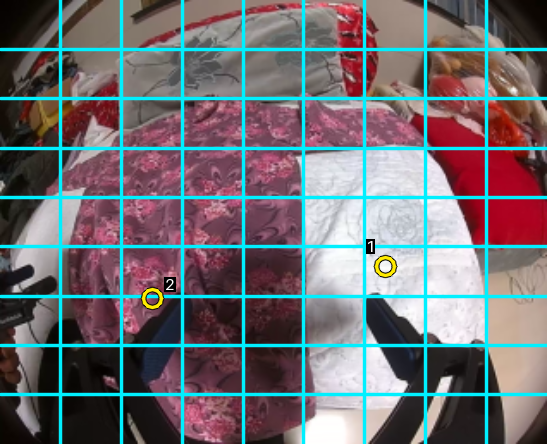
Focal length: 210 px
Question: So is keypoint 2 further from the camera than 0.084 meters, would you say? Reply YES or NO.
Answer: YES

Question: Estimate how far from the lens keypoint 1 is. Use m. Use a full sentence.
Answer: The image puts keypoint 1 at a depth of 0.203 meters.

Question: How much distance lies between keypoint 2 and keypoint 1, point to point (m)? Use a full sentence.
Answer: The distance of keypoint 2 from keypoint 1 is about 0.242 meters.

